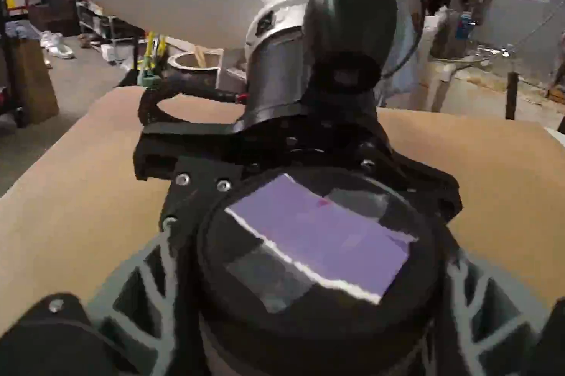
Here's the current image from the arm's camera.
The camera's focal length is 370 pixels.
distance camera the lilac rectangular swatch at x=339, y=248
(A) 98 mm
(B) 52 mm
A
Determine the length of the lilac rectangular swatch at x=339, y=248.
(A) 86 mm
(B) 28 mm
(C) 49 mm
C
